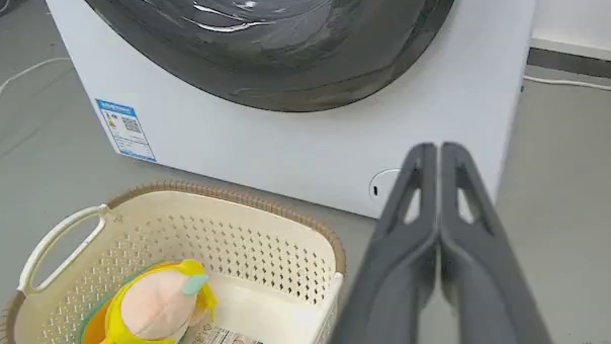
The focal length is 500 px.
Comparing the surface at <477, 89> with the surface at <89, 80>, the object at greater depth is the surface at <89, 80>.
The range from the camera to the surface at <19, 236> is 32.8 inches.
Looking through the camera, the surface at <86, 81> is about 31.1 inches away.
The camera's distance to the surface at <255, 143> comes out to 28.2 inches.
As for the surface at <610, 301> and the surface at <564, 205>, the farther away is the surface at <564, 205>.
